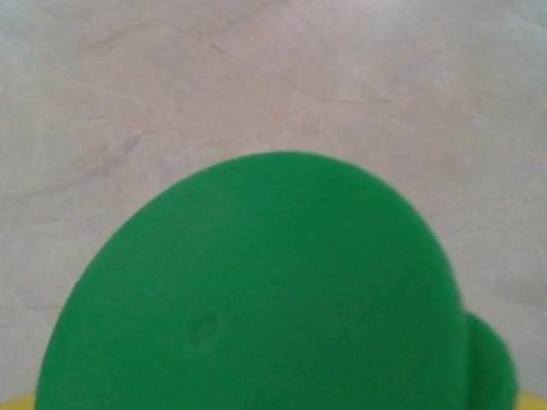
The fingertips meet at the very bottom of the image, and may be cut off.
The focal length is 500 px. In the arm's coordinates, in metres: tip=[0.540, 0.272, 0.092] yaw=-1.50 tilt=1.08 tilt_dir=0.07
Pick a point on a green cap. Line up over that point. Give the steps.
Green cap: at (267, 345)
Where the gripper would land: (248, 395)
Error right in the image ≈ 0.001 m
Error up in the image ≈ -0.007 m (measured in the arm's xy plane; from this camera angle, the point appears above the landing spot)
Image right, in the arm's axes = (cos(yaw), sin(yaw)) = (cos(-1.50), sin(-1.50)) = (0.071, -0.997)
Image up, in the arm's axes = (-sin(yaw), cos(yaw)) = (0.997, 0.071)
Move = error right × image right + error up × image up = 0.001 × (0.071, -0.997) + (-0.007) × (0.997, 0.071) = (-0.007, -0.001) m
New position = tip + move = (0.540, 0.272) + (-0.007, -0.001) = (0.533, 0.271) m
Distance to move = √((-0.007)² + (-0.001)²) = 0.007 m
Lined up before moving (within 0.02 m)? 0.007 < 0.02, so yes
